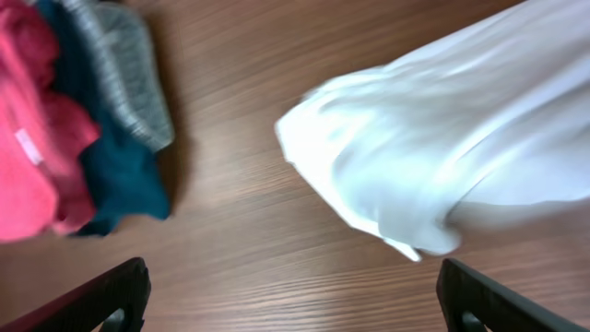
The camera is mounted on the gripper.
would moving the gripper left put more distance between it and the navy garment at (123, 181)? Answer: no
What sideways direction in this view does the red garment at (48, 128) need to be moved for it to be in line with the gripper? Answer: right
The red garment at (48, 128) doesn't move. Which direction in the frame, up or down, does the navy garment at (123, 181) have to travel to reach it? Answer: up
